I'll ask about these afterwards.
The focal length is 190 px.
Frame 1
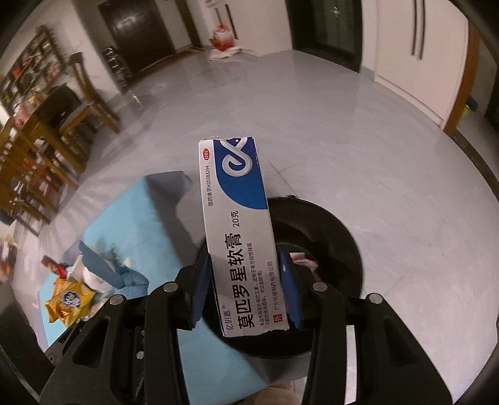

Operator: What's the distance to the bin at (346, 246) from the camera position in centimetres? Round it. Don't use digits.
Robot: Twenty-three centimetres
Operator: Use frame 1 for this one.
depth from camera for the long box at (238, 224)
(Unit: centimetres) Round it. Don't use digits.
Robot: Eleven centimetres
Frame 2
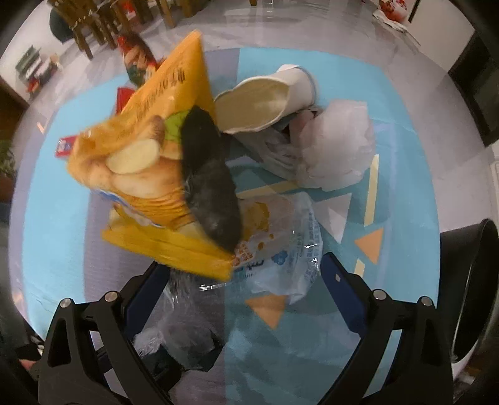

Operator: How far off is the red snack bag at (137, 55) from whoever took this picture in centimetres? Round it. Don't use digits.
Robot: Thirteen centimetres
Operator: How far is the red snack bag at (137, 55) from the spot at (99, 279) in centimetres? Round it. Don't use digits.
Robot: Twenty-three centimetres
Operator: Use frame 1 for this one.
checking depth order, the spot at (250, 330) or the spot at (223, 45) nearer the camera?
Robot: The spot at (250, 330)
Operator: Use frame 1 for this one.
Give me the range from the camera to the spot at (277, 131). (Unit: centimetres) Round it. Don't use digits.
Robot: Eighty-seven centimetres
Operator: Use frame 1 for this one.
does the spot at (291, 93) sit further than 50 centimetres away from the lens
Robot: Yes
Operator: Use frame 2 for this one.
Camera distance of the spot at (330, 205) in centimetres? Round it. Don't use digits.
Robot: Fifteen centimetres
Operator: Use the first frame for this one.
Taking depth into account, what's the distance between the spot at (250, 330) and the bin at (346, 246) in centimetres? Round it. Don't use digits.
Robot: Nineteen centimetres
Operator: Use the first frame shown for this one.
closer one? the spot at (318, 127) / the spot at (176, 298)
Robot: The spot at (176, 298)
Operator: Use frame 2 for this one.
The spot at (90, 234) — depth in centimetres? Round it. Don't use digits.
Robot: Fifteen centimetres
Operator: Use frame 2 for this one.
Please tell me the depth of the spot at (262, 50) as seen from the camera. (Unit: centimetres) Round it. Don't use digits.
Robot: Twenty centimetres
